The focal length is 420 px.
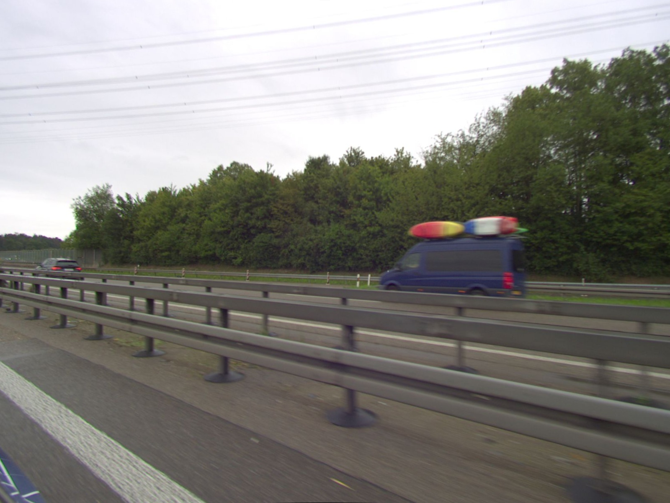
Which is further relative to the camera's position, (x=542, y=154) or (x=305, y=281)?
(x=305, y=281)

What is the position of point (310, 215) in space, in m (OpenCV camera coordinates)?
(-2.87, -4.00, 47.48)

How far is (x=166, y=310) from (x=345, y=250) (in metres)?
32.0

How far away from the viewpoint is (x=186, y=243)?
55700 millimetres

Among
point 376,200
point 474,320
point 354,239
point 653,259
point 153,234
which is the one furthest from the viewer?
point 153,234

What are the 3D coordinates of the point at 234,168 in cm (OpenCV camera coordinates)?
(-1775, -1427, 7341)

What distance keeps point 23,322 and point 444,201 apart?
29.8 metres

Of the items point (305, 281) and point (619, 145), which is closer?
point (619, 145)

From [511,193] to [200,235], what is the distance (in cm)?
3877

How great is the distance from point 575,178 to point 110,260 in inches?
2581

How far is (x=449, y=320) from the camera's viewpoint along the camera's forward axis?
11602 mm

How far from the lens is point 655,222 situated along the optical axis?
1109 inches

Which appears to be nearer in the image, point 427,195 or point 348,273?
point 427,195

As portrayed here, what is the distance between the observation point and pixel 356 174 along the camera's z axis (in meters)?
51.0

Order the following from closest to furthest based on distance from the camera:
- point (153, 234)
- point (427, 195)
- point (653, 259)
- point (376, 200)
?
1. point (653, 259)
2. point (427, 195)
3. point (376, 200)
4. point (153, 234)

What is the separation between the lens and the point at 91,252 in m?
71.9

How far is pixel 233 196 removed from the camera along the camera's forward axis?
52.4 metres

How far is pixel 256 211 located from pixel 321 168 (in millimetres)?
10283

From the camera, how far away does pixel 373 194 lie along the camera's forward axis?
145 ft

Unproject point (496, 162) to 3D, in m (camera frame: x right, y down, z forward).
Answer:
(13.12, -7.06, 34.30)

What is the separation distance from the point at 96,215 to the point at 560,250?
247ft

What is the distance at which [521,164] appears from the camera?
32087 mm

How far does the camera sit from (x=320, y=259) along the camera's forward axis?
44.3 metres
